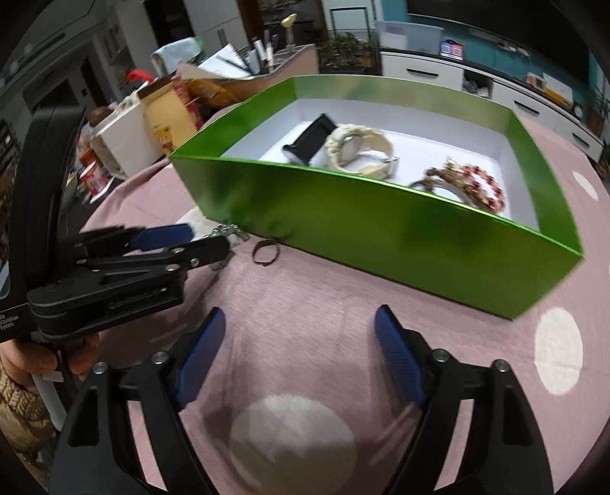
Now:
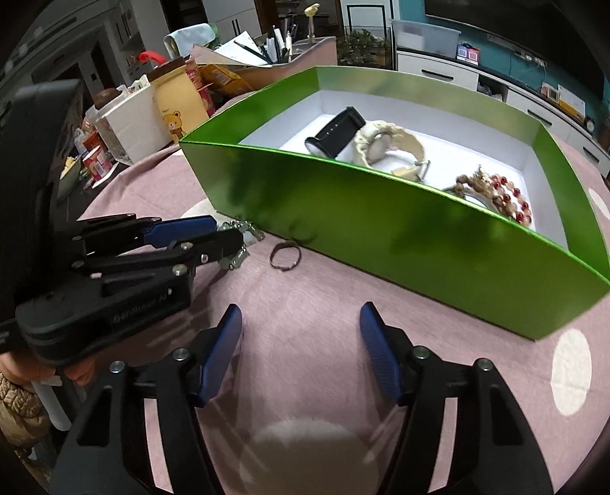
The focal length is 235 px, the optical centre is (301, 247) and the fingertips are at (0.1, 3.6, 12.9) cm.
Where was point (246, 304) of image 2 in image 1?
[231, 296]
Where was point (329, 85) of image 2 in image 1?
[306, 93]
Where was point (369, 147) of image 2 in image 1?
[341, 149]
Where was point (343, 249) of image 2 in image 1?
[317, 243]
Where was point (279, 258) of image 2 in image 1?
[260, 255]
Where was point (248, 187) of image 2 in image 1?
[233, 195]
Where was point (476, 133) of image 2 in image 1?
[450, 127]
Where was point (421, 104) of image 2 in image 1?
[396, 104]
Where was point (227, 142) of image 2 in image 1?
[212, 155]
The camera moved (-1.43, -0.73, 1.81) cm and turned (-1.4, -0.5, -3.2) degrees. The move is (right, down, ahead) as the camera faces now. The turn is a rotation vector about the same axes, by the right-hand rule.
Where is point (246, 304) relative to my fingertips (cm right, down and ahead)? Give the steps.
Match in image 1: (231, 296)
Lens distortion: small
With the camera's turn undone = (231, 296) rotated by (1.4, 0.5, 3.2) degrees = (231, 286)
Parallax in y = 286 - 304 = -18 px
Pixels from centre = 286 - 247 = 39 px
Depth = (focal length * move down - pixels from centre * move ahead) / parallax = (235 * (-0.73) - 39 * 1.81) / (-18) = (-171.55 - 70.59) / (-18) = -242.14 / (-18) = 13.5 cm
Right of the camera ~ -3.3 cm
Down from the camera ~ 3.4 cm
From the fingertips = (right, down, depth) - fingertips = (-3.3, 3.4, 13.5) - (0.1, 3.6, 12.9) = (-3.4, -0.2, 0.6) cm
Between the fingers? maybe
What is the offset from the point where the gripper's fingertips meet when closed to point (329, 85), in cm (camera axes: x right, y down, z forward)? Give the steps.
Match in image 1: (306, 93)
Lens distortion: too large to triangulate
Depth by eye ~ 24.0 cm
Right of the camera ~ 3.5 cm
Down from the camera ~ -20.2 cm
From the fingertips = (right, down, depth) - fingertips = (3.5, -20.2, 24.0) - (0.1, 3.6, 12.9) = (3.4, -23.8, 11.1) cm
Between the fingers? no
